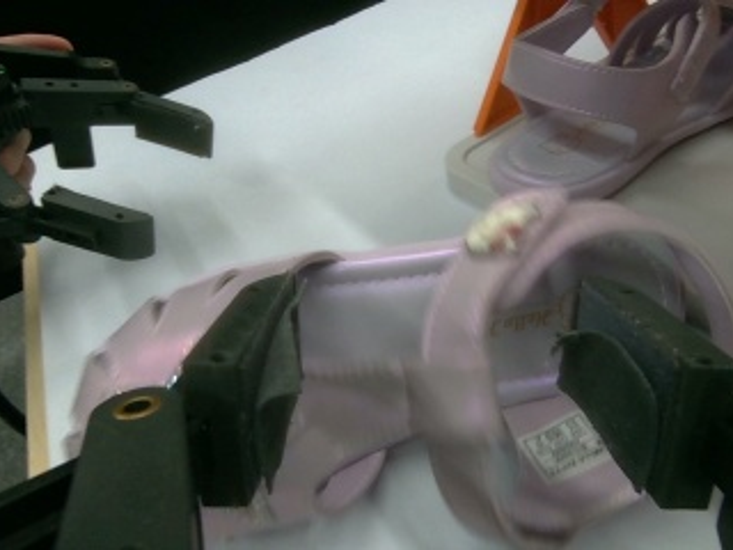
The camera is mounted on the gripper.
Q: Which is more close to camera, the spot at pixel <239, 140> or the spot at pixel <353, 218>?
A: spot at pixel <353, 218>
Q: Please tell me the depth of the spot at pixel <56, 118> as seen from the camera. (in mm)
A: 243
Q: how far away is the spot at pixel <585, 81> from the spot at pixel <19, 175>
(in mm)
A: 264
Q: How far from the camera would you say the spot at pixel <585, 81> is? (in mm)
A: 164
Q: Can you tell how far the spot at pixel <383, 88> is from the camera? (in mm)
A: 369
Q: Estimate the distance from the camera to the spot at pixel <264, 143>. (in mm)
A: 352
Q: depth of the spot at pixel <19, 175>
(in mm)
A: 256
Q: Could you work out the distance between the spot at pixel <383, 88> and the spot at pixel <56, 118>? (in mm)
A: 214
